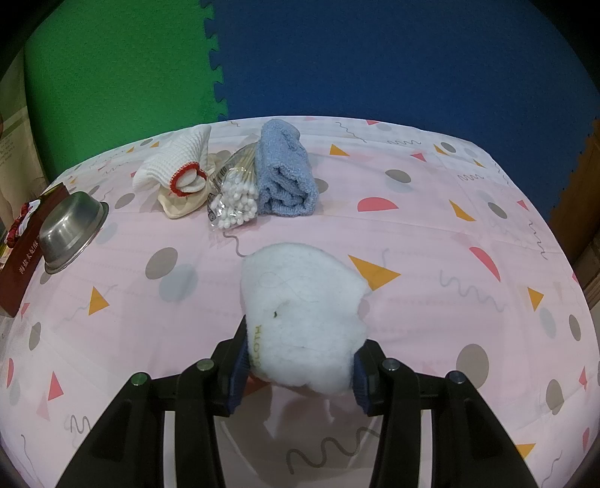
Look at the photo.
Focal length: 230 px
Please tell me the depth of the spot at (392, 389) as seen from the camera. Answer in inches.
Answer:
Close to 2.5 inches.
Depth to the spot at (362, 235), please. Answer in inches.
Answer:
6.7 inches or so.
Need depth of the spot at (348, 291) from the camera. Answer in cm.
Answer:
The spot at (348, 291) sits about 10.7 centimetres away.
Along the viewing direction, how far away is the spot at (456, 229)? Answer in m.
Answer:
Around 0.175 metres.
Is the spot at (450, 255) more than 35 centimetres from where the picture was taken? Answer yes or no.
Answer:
no
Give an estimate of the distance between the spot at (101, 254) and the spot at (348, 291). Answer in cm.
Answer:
About 23.0 centimetres, straight-line.
